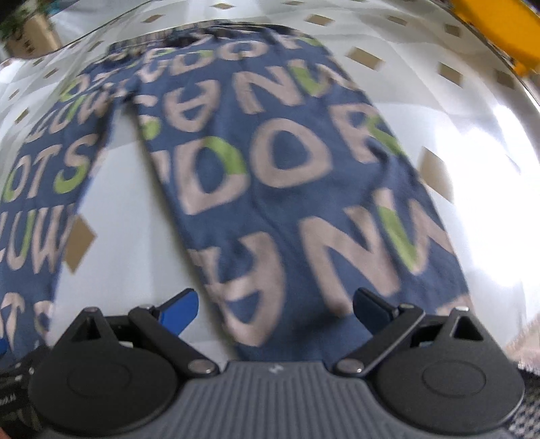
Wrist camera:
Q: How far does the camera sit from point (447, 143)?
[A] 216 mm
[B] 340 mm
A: A
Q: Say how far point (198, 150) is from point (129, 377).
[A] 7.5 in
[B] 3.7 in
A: A
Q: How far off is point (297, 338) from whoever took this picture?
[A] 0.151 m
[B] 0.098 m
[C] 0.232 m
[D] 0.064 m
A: A
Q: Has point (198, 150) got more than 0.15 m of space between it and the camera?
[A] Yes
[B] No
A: A
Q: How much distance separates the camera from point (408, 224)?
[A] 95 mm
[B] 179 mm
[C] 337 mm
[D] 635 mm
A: B
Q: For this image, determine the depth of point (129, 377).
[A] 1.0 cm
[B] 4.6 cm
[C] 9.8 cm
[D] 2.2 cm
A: B
